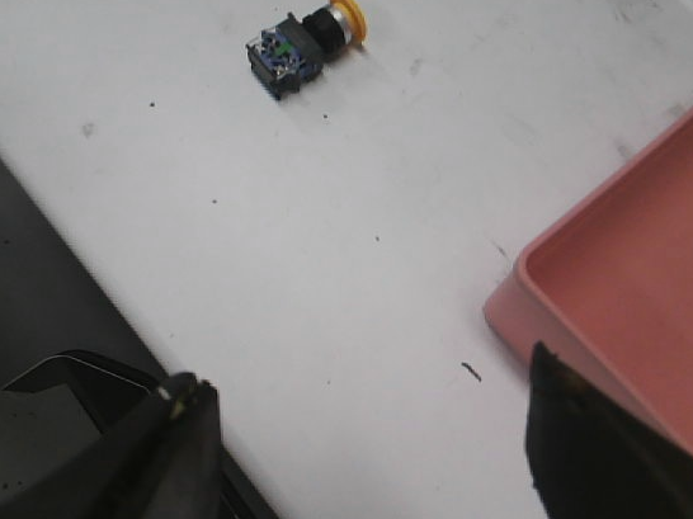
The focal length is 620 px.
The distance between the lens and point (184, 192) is 16in.
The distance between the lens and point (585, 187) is 16in.
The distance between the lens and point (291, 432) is 14in.
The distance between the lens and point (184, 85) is 17in.
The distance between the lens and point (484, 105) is 17in.
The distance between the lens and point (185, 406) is 4in.
